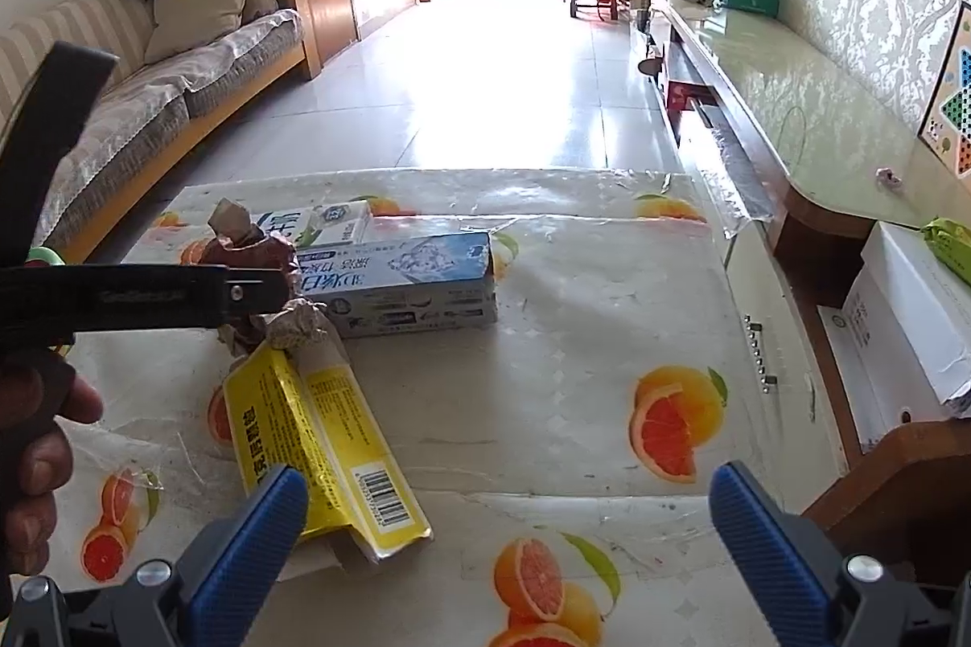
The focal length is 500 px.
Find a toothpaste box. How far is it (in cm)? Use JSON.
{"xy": [425, 281], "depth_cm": 26.7}
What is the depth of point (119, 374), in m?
0.28
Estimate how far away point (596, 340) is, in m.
0.28
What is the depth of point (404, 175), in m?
0.42
